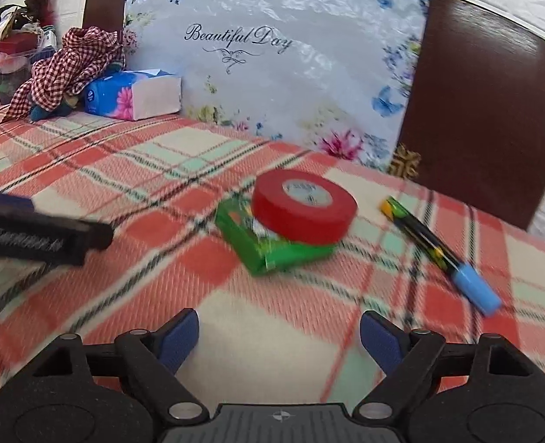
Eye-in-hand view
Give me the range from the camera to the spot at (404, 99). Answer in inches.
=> 13.4
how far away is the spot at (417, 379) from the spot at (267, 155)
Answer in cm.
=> 31.1
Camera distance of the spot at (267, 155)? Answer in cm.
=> 35.3
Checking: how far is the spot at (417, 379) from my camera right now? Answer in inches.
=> 2.5
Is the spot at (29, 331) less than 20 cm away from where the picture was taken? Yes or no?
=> Yes
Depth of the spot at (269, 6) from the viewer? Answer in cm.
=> 35.6
